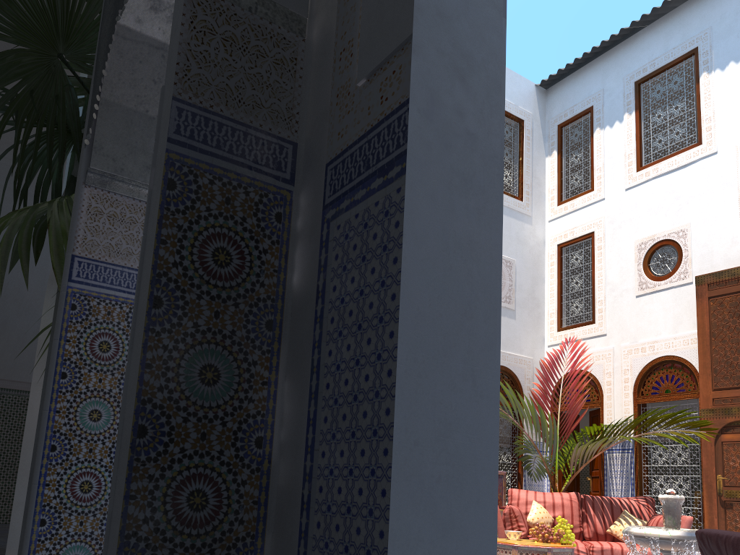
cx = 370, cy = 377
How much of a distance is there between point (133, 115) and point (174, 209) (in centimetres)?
129

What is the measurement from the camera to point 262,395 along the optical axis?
4.02ft

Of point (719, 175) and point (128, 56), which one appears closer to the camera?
point (128, 56)

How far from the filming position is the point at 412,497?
65 centimetres

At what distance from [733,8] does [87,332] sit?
20.3ft

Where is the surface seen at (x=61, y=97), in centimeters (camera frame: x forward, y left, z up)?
(313, 152, 138)

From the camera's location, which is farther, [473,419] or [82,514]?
[82,514]

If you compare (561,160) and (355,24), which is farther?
(561,160)

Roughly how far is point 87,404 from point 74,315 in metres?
0.29

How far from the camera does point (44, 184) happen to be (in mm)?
3812

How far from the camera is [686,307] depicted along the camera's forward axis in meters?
5.50

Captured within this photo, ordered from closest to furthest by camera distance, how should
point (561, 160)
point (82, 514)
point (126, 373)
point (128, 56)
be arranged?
point (126, 373) < point (82, 514) < point (128, 56) < point (561, 160)

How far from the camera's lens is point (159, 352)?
3.70 feet

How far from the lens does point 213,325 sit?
3.90 feet

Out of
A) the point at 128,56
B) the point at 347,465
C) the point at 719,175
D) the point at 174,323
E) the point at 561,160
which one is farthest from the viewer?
the point at 561,160

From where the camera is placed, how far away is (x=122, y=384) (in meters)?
2.12

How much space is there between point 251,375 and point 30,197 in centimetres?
669

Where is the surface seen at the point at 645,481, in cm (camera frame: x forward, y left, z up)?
(569, -248, -94)

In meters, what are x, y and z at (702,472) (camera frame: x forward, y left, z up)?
(5.05, -2.66, -0.76)

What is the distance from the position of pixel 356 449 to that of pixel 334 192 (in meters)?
0.49

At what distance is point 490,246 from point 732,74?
608cm

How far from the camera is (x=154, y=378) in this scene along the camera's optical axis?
3.66 feet

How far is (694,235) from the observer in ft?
18.1
